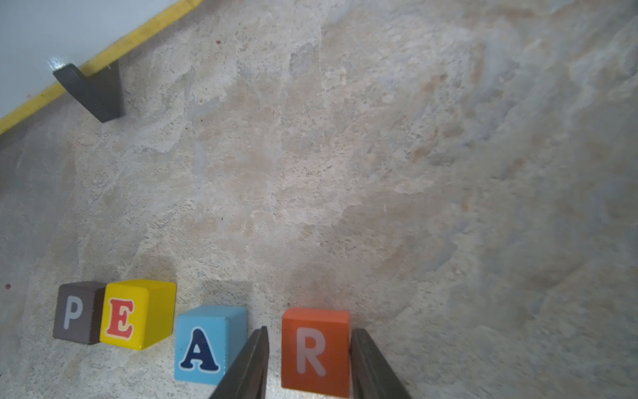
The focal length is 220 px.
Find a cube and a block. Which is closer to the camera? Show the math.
Cube: pixel (211, 329), depth ≈ 10.9 cm
Block: pixel (315, 330), depth ≈ 8.9 cm
Comparison: 8.9 < 10.9
Answer: block
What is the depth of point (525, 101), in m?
0.10
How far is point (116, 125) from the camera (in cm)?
16.5
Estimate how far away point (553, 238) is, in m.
0.10
